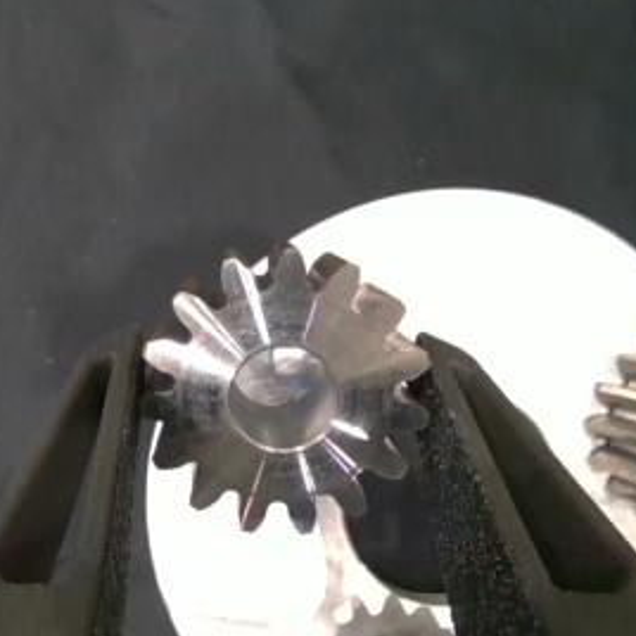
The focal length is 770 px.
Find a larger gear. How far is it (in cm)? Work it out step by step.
Location: (283, 404)
Opposite edges: (280, 500), (290, 249)
Size in pixels = sqrt((290 - 280)**2 + (500 - 249)**2) = 251 px
Physical size ~ 3.7 cm
Distance = focal length * physical size / size in pixels = 770 * 3.7 / 251 = 11.4 cm
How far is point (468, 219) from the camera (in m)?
0.172
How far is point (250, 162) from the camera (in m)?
0.172
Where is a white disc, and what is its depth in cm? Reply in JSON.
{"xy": [513, 281], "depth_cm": 17.4}
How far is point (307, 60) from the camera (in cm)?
17.0
